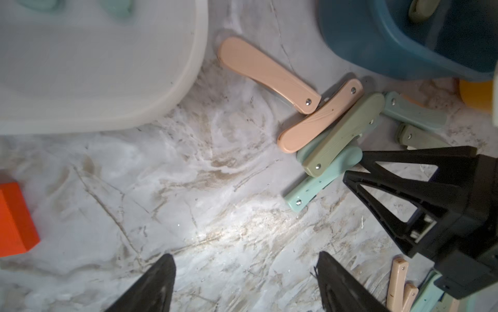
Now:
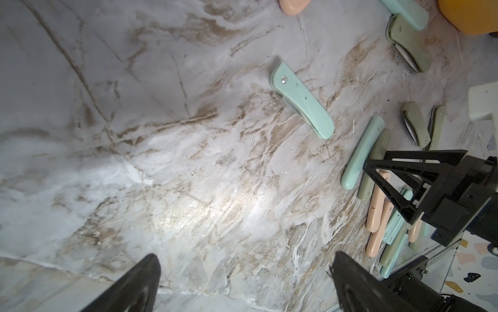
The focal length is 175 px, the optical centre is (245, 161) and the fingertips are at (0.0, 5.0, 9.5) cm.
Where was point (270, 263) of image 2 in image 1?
out of view
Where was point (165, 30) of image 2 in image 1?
[181, 186]
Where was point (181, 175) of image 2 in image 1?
[193, 282]
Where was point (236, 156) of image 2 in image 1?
[240, 263]
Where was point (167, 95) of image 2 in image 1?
[182, 229]
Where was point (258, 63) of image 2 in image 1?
[259, 191]
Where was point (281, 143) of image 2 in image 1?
[283, 248]
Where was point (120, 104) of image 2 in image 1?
[147, 240]
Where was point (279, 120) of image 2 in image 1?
[280, 230]
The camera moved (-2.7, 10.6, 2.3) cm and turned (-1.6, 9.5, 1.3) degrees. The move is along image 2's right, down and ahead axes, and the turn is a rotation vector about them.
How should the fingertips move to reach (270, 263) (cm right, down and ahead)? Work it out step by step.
In image 1: out of view, so can't triangulate
Depth by eye ≈ 22.7 cm
Right of the camera ≈ 3.3 cm
Down from the camera ≈ 12.3 cm
Offset = (right, down, depth) - fingertips = (3.3, 12.3, 22.7) - (0.0, 5.0, 9.5) = (3.3, 7.3, 13.2) cm
Between the fingers? no
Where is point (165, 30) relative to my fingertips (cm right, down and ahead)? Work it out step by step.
In image 1: (181, 186)
Lens distortion: small
With the camera's turn undone = (181, 186) rotated by (1.6, -9.5, -1.3) degrees = (147, 185)
Disparity in y = 185 - 30 = 155 px
Pixels from centre = 185 - 161 = 24 px
Depth = (focal length × move down - pixels from centre × move ahead) / disparity = (175 × 10.6 - 24 × 2.3) / 155 = (1855 - 55.2) / 155 = 1799.8 / 155 = 11.6 cm
Right of the camera ≈ -5.3 cm
Down from the camera ≈ -8.2 cm
Offset = (right, down, depth) - fingertips = (-5.3, -8.2, 11.6) - (0.0, 5.0, 9.5) = (-5.3, -13.2, 2.1) cm
Between the fingers? no
